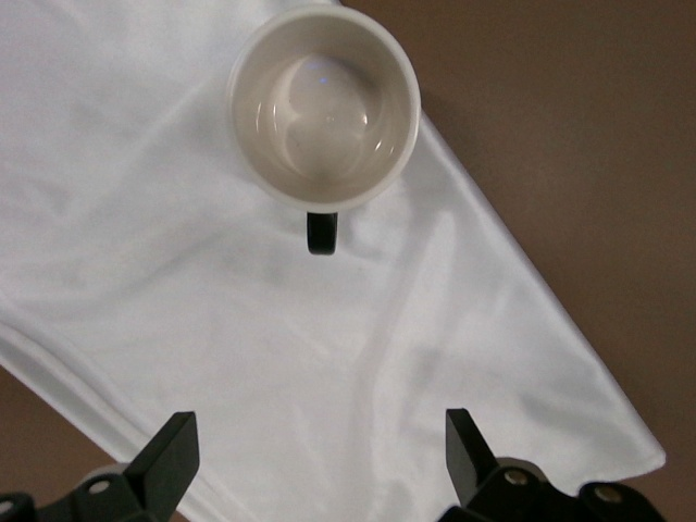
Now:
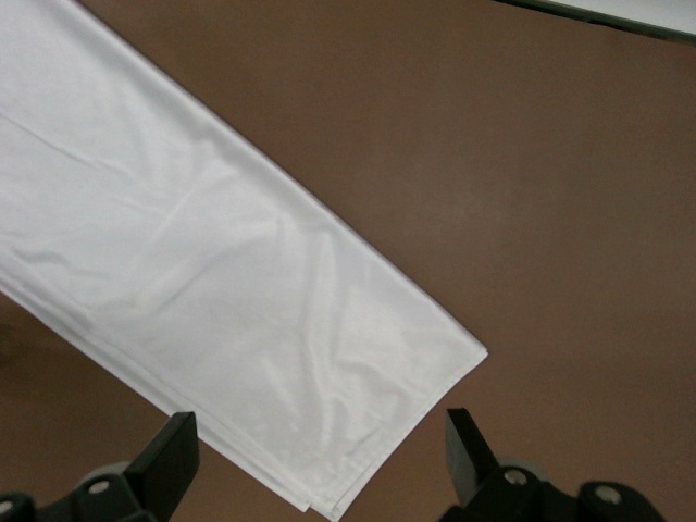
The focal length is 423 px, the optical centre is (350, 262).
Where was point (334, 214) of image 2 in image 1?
[467, 179]
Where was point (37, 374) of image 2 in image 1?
out of view
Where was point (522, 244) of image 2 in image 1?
out of view
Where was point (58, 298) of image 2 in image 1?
out of view
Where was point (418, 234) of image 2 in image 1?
[607, 242]
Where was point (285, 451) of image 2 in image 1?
out of view
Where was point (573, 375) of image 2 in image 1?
out of view
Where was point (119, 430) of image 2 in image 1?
[37, 468]
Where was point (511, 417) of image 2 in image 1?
out of view
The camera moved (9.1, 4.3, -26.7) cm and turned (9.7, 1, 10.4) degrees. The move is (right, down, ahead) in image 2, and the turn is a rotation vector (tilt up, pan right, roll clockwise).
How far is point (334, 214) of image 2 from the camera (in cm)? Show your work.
Match in image 1: (467, 179)
Lens distortion: small
With the camera's turn undone = (467, 179) rotated by (-9.7, -1, -10.4) degrees = (447, 233)
Disparity in x = 447 − 334 = 113 px
Pixels from centre = 447 − 350 = 97 px
Depth = (focal length × move right − pixels from centre × move ahead) / disparity = (423 × 9.1 − 97 × (-26.7)) / 113 = (3849.3 − (-2589.9)) / 113 = 6439.2 / 113 = 57.0 cm
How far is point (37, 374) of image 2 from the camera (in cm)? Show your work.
Match in image 1: out of view, so can't triangulate
Estimated depth ≈ 56.1 cm
